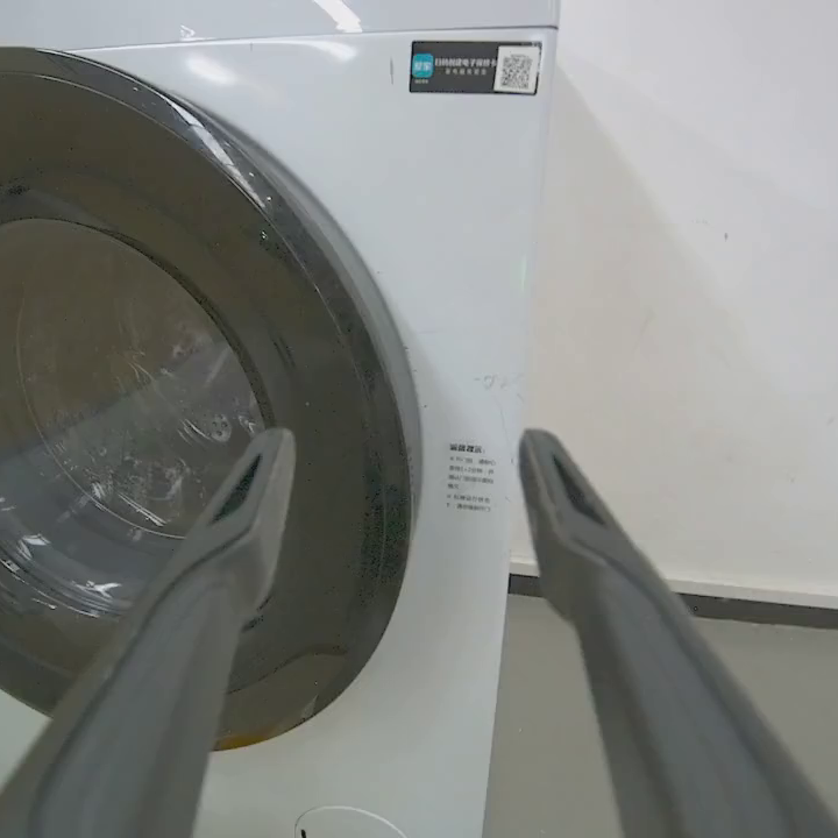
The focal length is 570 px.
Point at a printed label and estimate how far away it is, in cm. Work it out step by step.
Pixel: (452, 65)
Opposite edges: (410, 67), (539, 68)
Size in pixels = sqrt((539 - 410)^2 + (68 - 67)^2) = 129 px
Real size: about 6.7 cm
Distance from the camera = focal length * real size / size in pixels = 570 * 6.7 / 129 = 29.6 cm
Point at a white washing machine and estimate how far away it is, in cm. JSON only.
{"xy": [136, 225], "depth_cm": 33.2}
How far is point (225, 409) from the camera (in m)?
0.44
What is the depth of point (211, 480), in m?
0.46
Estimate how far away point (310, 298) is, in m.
0.31
